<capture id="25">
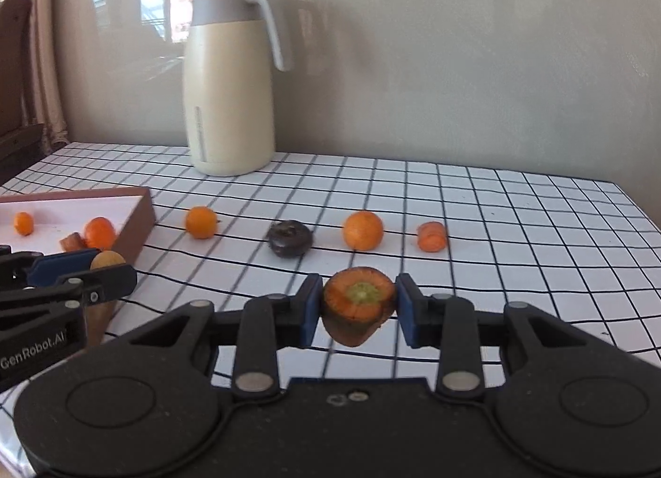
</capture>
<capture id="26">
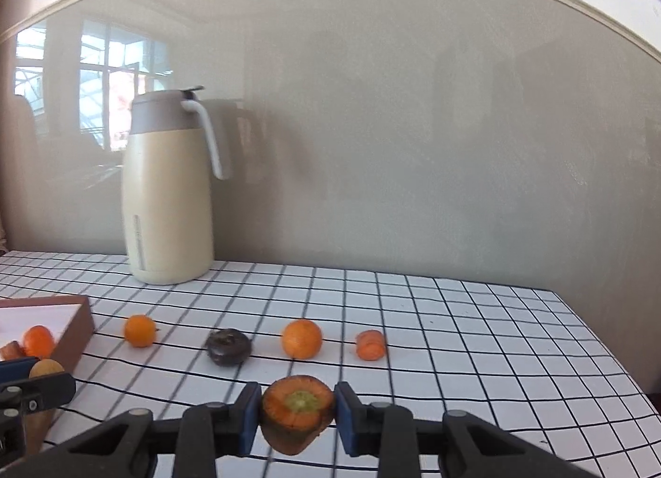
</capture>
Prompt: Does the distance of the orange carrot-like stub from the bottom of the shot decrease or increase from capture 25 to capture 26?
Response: decrease

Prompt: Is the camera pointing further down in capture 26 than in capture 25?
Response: no

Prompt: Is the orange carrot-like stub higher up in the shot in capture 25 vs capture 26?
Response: yes

